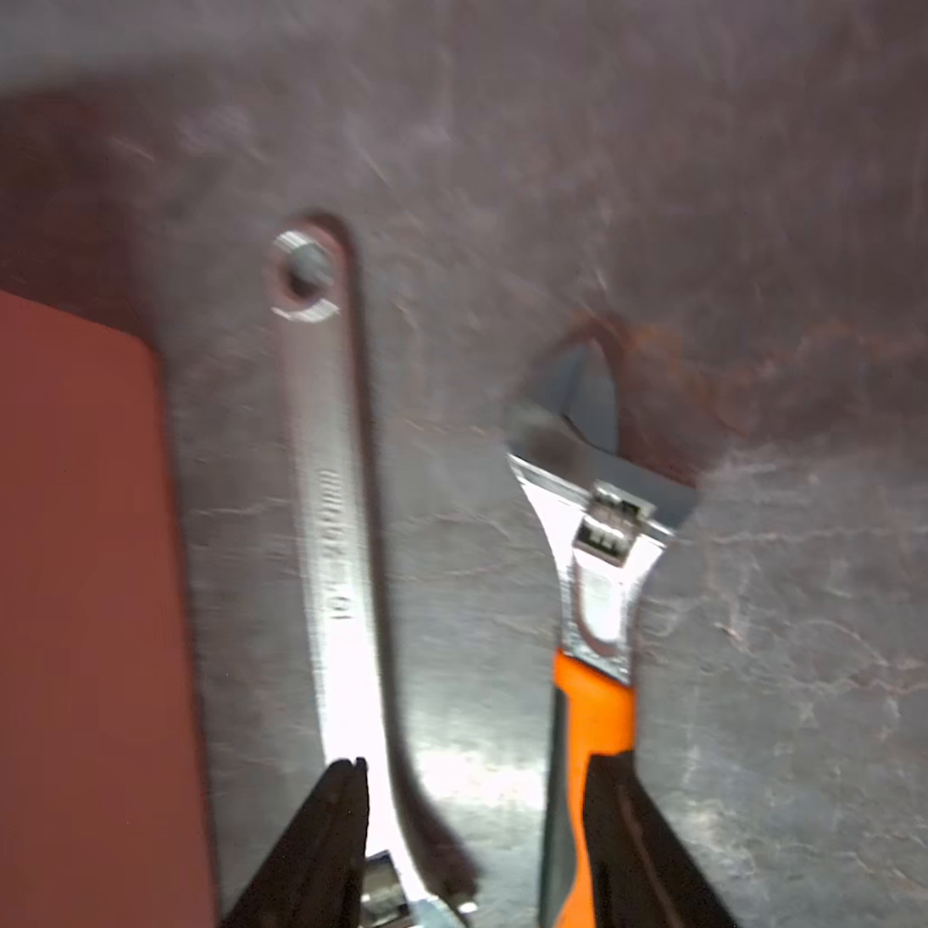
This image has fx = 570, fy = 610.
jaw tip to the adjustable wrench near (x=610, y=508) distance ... 9.2 cm
